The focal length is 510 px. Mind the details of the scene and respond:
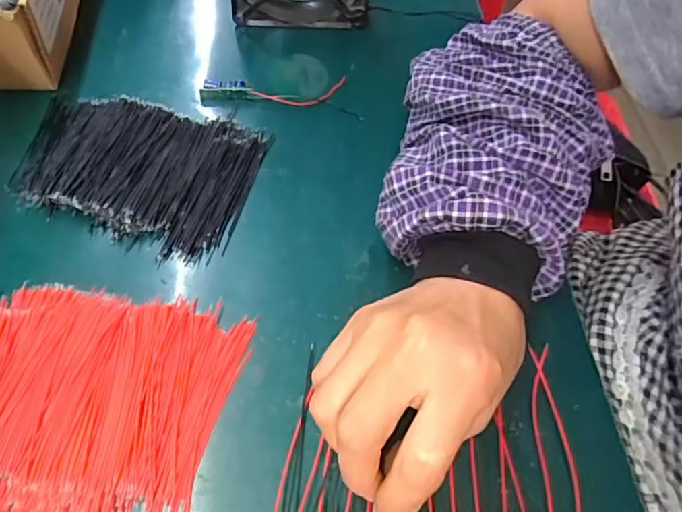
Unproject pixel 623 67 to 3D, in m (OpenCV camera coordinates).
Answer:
(0.165, -0.113, 0.314)

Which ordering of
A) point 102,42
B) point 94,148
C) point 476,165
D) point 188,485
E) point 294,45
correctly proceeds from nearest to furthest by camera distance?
point 188,485, point 476,165, point 94,148, point 102,42, point 294,45

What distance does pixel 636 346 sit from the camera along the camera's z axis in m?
0.36

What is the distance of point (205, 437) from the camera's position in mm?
284

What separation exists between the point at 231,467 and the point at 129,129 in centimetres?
23.4

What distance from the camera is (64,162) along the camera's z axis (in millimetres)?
340

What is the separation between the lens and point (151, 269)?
325mm

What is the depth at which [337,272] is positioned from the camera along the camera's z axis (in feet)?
1.11

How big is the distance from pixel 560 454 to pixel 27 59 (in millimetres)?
432

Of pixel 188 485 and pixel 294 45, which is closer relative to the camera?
pixel 188 485

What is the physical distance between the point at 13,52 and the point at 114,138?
104mm

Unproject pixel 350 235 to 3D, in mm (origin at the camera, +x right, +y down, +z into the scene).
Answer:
(4, -15, 355)

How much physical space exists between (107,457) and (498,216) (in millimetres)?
235

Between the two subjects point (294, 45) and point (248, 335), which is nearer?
point (248, 335)

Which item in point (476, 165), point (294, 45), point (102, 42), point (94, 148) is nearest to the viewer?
point (476, 165)

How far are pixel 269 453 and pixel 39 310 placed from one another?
155mm

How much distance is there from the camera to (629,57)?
309mm

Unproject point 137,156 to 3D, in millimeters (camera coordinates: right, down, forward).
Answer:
(-145, -71, 345)

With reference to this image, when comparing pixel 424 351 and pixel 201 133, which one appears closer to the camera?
pixel 424 351

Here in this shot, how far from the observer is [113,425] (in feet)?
0.88

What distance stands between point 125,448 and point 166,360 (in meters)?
0.05

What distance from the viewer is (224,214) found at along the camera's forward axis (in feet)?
1.14

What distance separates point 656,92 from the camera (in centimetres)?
30.7
